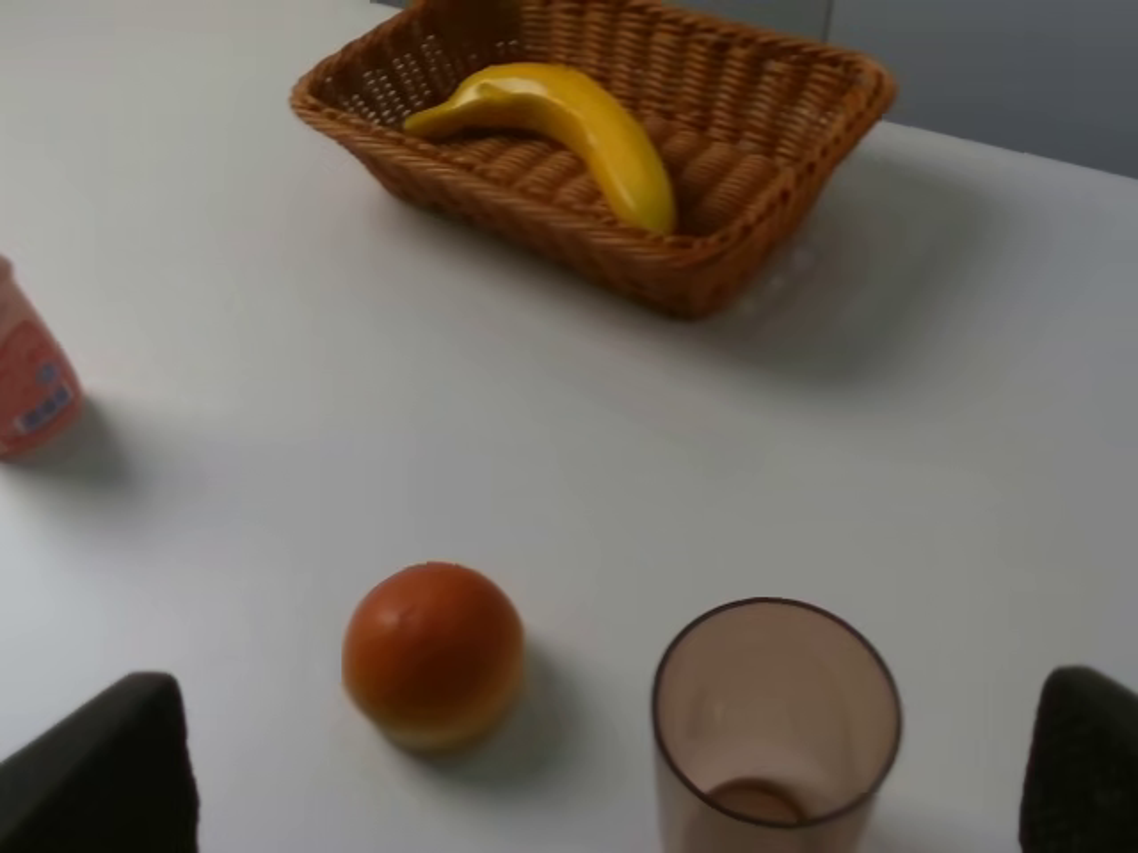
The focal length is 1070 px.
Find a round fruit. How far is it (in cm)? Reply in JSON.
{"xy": [436, 653], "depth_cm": 36.8}
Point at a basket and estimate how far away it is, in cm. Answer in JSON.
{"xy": [783, 233], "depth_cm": 55.2}
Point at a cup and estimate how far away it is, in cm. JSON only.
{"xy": [777, 729], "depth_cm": 35.7}
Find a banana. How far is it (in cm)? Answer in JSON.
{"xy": [569, 125], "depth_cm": 60.1}
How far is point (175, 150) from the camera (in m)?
0.68
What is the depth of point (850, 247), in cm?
58.1
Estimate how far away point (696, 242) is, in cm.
48.5
